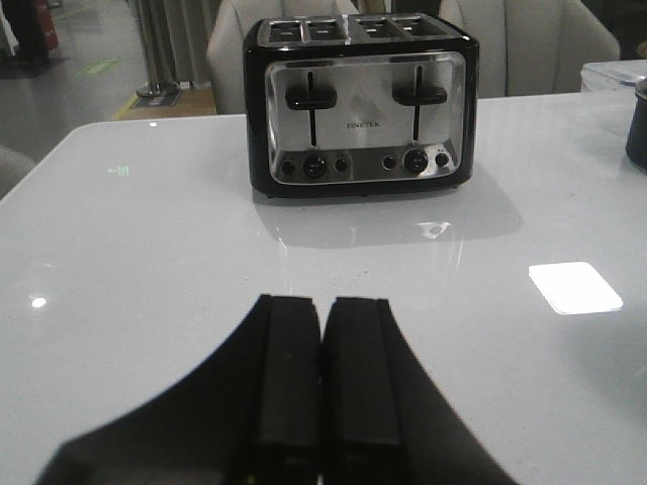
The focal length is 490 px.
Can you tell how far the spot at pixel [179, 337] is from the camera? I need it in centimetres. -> 38.6 cm
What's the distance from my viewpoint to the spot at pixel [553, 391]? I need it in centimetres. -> 33.2 cm
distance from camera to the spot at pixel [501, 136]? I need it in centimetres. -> 76.6 cm
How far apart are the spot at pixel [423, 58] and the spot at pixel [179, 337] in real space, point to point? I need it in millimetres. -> 358 mm
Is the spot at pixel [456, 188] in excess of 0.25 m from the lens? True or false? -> true
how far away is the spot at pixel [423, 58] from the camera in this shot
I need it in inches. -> 20.2 in
